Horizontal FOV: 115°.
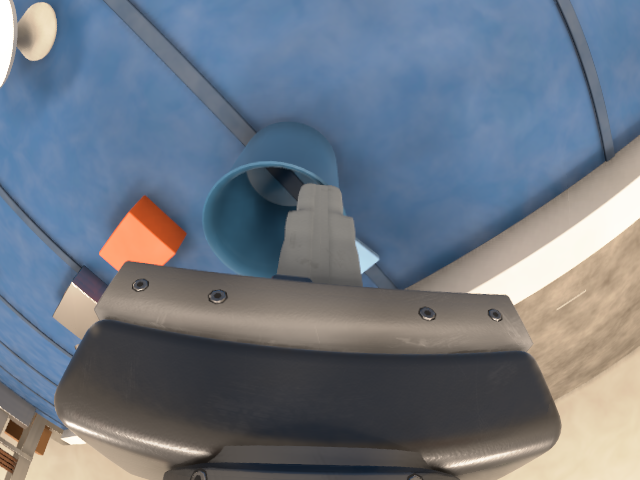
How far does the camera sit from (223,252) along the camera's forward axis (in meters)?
0.196

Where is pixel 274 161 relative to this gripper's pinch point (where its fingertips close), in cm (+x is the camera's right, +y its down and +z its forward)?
(-2.3, -2.0, -0.5)

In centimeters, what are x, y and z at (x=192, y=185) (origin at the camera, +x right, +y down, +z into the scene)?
(-11.7, -5.0, 27.4)

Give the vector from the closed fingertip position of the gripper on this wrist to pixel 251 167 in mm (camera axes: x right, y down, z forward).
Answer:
(-35, -18, -2)

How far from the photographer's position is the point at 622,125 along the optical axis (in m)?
0.216

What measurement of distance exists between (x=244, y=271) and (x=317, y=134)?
116 millimetres

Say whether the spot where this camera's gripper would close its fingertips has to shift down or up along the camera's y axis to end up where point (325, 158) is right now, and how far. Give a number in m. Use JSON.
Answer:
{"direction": "up", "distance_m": 0.034}

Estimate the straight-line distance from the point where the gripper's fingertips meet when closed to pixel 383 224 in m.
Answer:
0.147

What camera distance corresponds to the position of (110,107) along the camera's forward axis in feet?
0.741

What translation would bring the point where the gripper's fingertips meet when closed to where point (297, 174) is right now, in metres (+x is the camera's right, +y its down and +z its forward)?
(-0.019, -0.036, 0.103)

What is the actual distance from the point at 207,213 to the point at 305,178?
111 millimetres

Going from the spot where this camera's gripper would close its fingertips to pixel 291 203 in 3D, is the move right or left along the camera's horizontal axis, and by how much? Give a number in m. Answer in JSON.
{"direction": "left", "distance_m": 0.025}

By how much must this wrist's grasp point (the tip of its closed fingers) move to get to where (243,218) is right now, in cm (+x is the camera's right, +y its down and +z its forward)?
(-5.7, 0.4, 7.1)

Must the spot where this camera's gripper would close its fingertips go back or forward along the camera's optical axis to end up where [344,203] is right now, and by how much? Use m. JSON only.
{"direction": "forward", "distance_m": 0.122}

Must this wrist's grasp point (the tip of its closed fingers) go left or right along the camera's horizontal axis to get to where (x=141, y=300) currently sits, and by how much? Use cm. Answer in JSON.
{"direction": "left", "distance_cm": 4.2}

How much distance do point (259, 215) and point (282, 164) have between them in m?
0.103

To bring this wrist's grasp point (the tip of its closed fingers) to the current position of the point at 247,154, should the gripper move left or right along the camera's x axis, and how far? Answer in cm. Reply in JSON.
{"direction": "left", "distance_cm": 4.4}

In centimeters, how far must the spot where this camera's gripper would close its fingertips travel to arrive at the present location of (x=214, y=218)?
6.8

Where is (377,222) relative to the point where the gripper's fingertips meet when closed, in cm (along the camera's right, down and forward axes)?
(5.5, 0.3, 13.3)

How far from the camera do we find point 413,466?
0.041m
